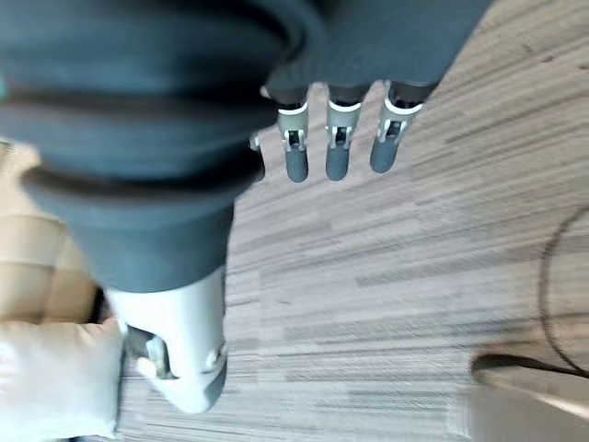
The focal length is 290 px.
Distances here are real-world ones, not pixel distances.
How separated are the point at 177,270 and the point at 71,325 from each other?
123.1cm

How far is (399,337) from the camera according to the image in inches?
24.08

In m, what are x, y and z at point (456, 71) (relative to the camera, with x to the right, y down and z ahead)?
(0.408, -0.385, 0.683)

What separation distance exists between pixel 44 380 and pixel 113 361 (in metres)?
0.19

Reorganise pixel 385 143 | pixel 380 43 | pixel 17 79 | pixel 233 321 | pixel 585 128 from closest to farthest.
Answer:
pixel 17 79 < pixel 380 43 < pixel 385 143 < pixel 585 128 < pixel 233 321

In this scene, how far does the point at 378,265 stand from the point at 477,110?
0.40m

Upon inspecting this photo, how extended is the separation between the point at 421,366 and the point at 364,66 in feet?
2.10

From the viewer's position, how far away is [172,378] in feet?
0.30

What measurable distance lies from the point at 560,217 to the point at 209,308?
0.68 meters

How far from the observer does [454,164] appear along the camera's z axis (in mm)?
632

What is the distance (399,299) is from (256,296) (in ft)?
1.27

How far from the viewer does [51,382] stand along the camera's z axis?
2.949 ft

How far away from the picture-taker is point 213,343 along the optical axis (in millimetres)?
93

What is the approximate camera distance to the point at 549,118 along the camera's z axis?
0.56m

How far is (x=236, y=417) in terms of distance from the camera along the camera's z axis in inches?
30.04

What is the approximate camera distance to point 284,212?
856 millimetres

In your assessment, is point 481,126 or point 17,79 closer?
point 17,79

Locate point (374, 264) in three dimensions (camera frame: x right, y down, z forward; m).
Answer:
(0.214, 0.068, 0.675)

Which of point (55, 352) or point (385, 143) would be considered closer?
point (385, 143)

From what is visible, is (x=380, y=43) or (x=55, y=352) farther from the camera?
(x=55, y=352)

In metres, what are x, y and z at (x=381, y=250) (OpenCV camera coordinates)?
(0.230, 0.036, 0.673)

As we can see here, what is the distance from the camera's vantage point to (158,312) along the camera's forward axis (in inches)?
3.04

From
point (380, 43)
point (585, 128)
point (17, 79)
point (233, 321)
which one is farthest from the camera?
point (233, 321)
